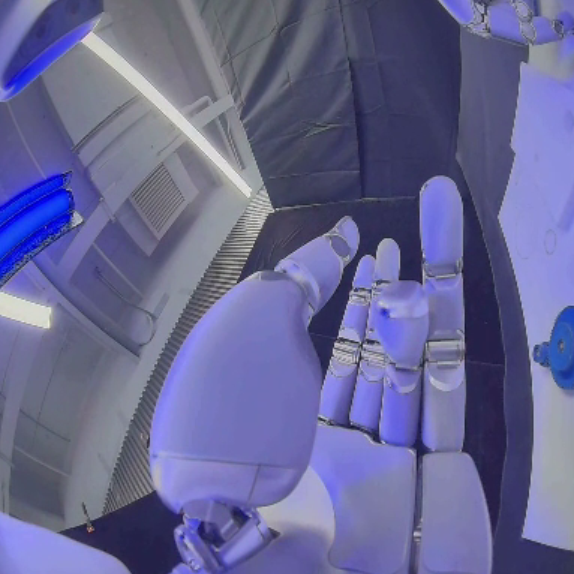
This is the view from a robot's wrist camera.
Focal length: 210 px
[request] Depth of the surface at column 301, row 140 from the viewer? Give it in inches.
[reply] 47.6 inches
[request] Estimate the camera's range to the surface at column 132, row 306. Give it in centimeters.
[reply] 159.4 centimeters
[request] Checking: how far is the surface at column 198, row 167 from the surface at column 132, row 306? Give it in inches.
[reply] 55.0 inches
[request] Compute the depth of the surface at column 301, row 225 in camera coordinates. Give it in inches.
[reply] 54.4 inches
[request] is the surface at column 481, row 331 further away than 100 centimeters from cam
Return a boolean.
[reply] false
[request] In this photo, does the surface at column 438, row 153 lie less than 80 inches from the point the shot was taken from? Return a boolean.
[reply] true
